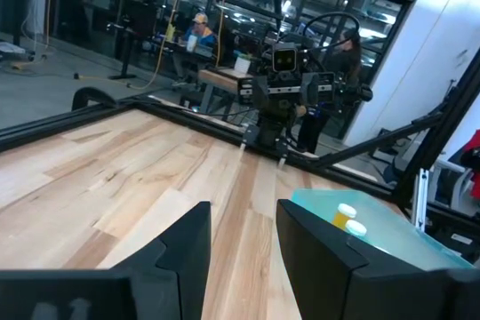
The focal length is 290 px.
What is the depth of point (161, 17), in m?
3.704
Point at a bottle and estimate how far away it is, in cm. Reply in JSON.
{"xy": [347, 212], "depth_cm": 43.7}
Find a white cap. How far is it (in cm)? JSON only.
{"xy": [358, 227], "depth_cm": 40.0}
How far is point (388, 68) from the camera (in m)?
3.977
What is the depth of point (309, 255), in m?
0.075
